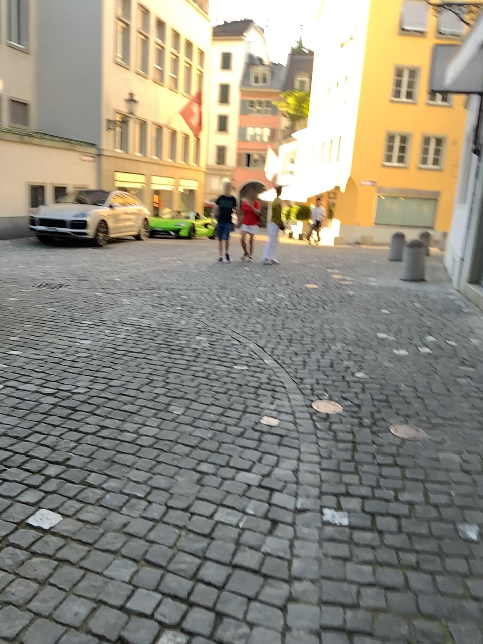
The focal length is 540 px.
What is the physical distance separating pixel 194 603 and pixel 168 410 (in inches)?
58.7

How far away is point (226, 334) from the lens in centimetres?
490

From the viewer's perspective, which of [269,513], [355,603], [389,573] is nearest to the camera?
[355,603]

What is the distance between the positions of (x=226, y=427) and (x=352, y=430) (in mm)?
706

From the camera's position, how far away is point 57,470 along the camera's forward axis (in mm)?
2352

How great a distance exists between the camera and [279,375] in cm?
390

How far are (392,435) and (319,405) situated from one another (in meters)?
0.51

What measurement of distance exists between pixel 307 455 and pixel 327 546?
0.70 m

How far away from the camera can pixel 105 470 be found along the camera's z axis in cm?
239

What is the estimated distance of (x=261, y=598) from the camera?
5.71 feet

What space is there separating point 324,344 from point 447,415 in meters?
1.63

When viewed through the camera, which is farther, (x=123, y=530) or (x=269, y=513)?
(x=269, y=513)

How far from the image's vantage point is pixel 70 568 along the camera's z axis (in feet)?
5.84

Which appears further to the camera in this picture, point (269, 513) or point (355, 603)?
point (269, 513)

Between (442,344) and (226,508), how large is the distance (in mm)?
3178

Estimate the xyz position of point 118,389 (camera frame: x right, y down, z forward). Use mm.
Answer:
(-762, 468, 3340)

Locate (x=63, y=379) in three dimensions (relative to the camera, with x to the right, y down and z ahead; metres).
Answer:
(-1.14, 0.42, 3.42)

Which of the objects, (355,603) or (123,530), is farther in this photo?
(123,530)

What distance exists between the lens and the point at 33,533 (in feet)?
6.35

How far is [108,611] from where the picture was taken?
5.31 feet

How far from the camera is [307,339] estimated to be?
4852 millimetres

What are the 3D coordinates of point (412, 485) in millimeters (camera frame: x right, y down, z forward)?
(779, 772, 2426)

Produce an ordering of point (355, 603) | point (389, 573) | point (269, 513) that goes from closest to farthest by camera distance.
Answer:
1. point (355, 603)
2. point (389, 573)
3. point (269, 513)
